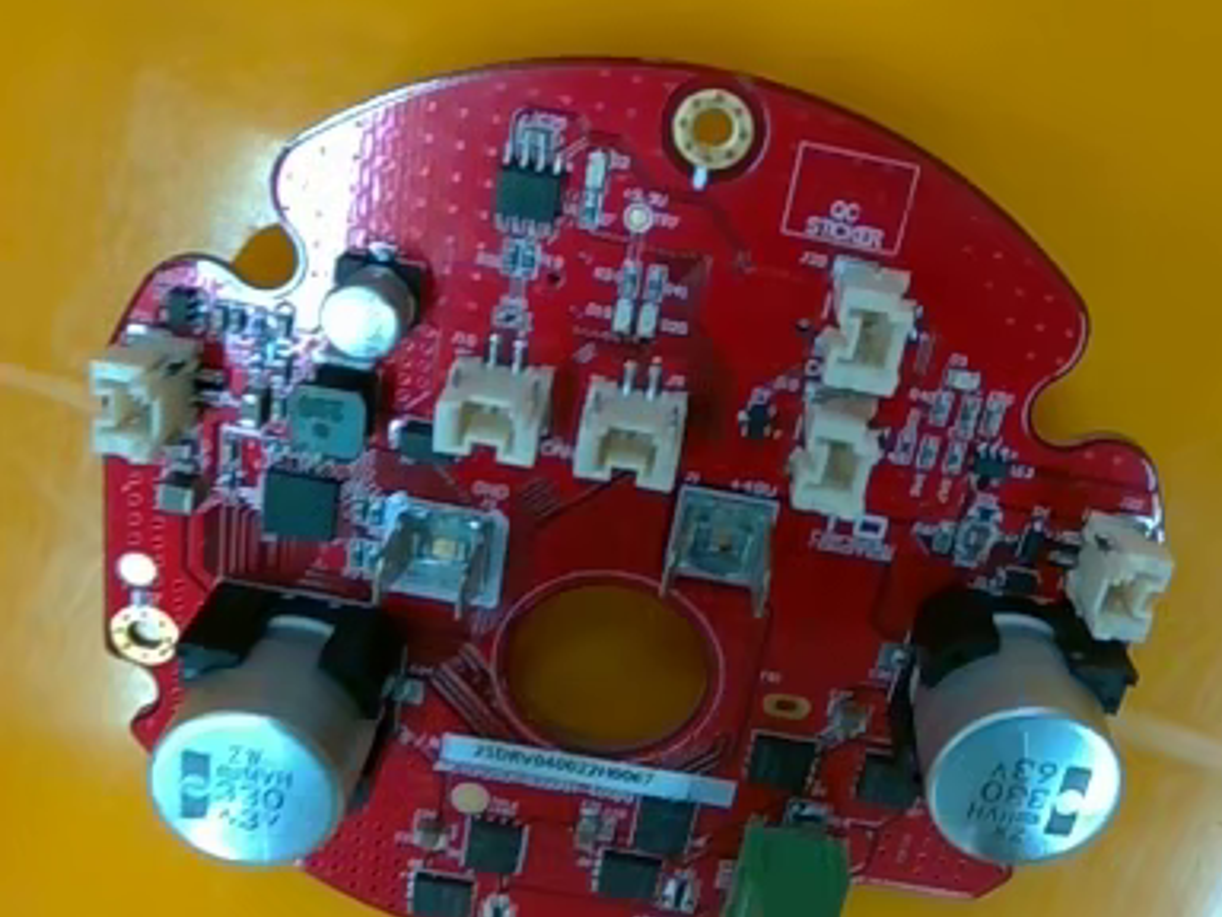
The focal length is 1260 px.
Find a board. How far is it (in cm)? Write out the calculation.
Location: (634, 501)
Endpoints: (116, 327), (1122, 708)
Span in the image = √((1122 - 116)² + (708 - 327)²) = 1076 px
True span ≈ 8.9 cm
Depth = focal length × true span / span in the image = 1260 × 8.9 / 1076 = 10.4 cm
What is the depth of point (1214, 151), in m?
0.11
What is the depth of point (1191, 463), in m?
0.12
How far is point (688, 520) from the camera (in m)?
0.11
